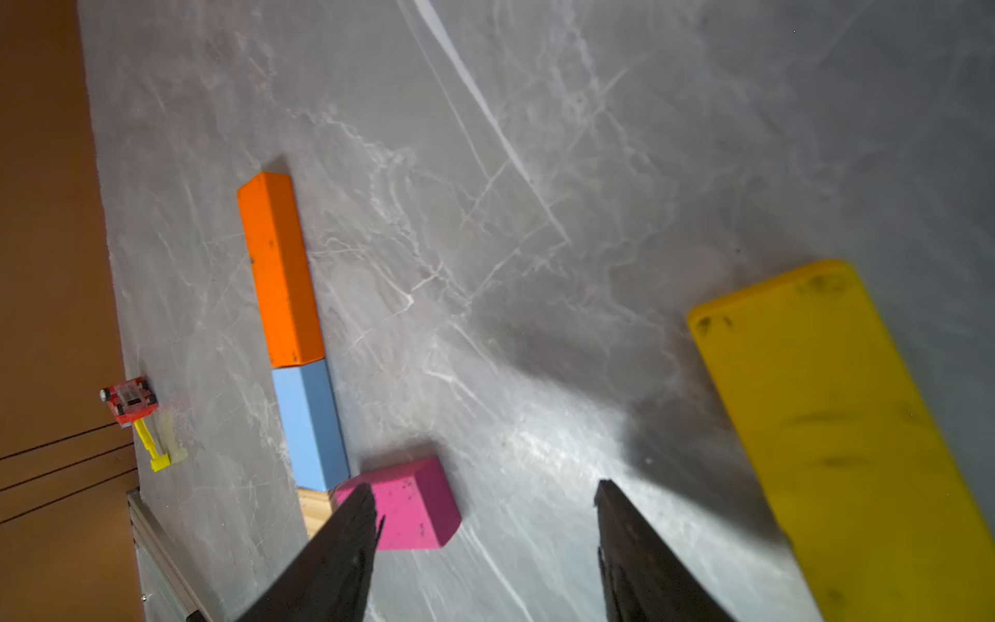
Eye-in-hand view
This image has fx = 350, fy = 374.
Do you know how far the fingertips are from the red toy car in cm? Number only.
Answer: 42.5
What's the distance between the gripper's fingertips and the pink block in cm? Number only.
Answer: 5.6
